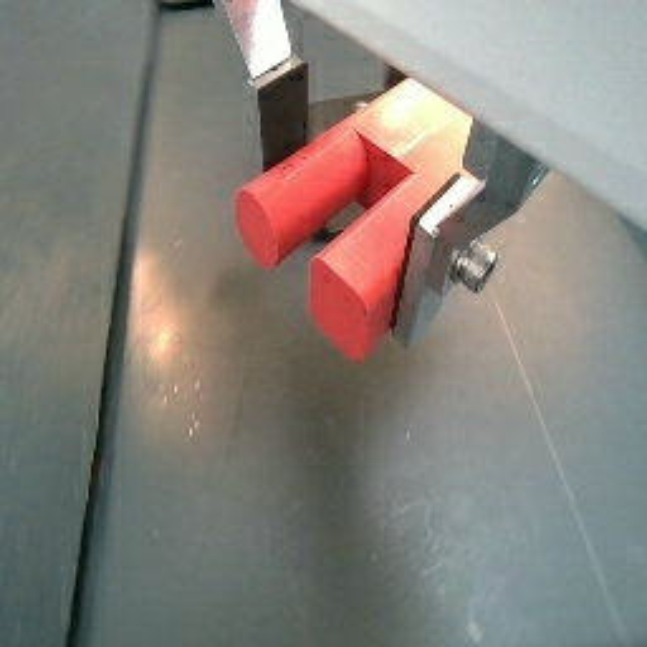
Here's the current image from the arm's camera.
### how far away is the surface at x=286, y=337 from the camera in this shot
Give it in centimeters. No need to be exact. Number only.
25

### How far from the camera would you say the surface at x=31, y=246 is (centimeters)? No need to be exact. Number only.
23

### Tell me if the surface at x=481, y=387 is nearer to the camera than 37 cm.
yes

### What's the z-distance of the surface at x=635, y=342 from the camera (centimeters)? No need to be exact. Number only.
24

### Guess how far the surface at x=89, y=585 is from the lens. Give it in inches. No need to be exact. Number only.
8

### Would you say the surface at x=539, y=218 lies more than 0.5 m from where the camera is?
no

